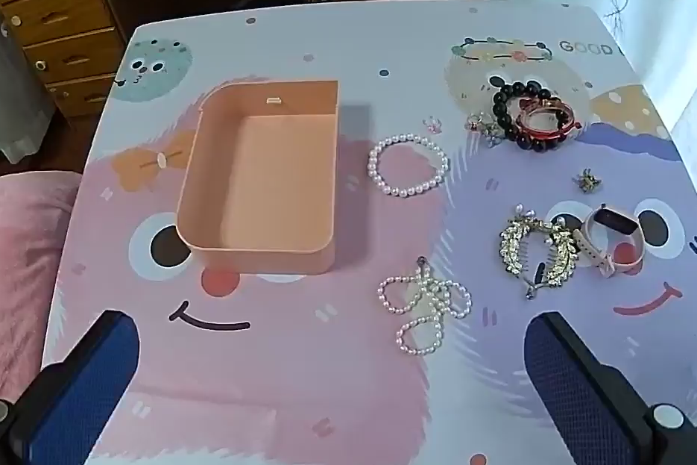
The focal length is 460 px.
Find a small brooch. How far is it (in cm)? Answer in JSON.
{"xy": [587, 180], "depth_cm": 38.9}
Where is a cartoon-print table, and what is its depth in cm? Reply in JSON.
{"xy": [329, 427], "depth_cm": 30.1}
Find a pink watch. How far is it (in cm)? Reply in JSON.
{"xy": [616, 240], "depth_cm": 36.2}
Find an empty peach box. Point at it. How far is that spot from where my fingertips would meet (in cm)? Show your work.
Where the fingertips would meet: at (325, 305), depth: about 13.1 cm
Empty peach box: at (259, 177), depth: about 42.5 cm
Ahead = object depth - fingertip depth = 42.5 - 13.1 = 29.4 cm
Right of the fingertips: about -6.2 cm
Down from the fingertips: about -4.3 cm
Total distance = sqrt(ahead^2 + right^2 + down^2) = sqrt(29.4^2 + (-6.2)^2 + (-4.3)^2) = 30.4 cm
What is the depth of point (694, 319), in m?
0.308
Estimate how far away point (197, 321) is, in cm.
35.3
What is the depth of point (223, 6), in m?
1.362
